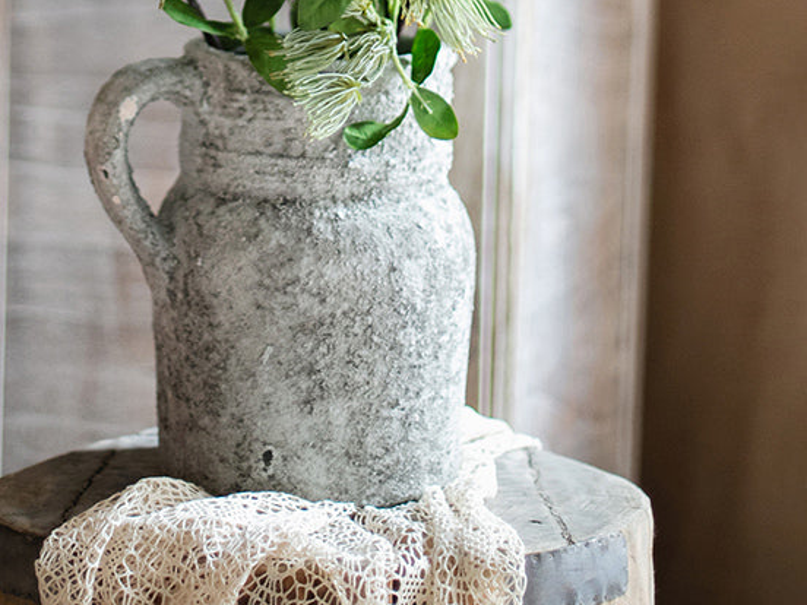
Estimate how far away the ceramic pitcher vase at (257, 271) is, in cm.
167.8
